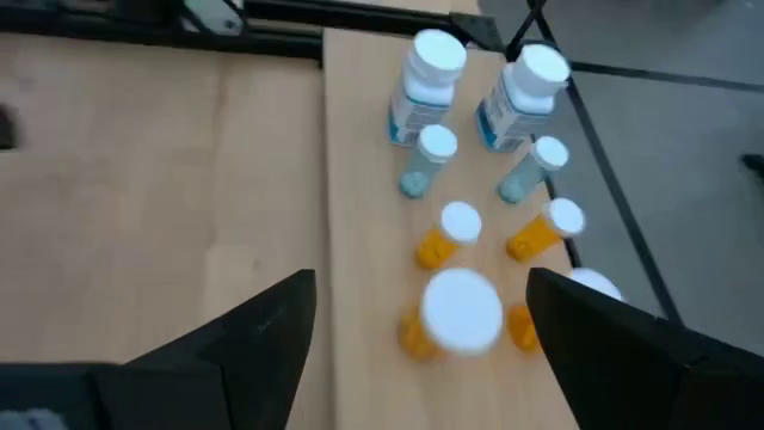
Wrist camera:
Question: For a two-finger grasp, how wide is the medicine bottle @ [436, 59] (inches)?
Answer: 1.7 inches

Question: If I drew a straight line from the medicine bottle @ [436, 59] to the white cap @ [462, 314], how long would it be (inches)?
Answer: 6.7 inches

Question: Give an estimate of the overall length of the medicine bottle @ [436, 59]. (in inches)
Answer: 3.5 inches

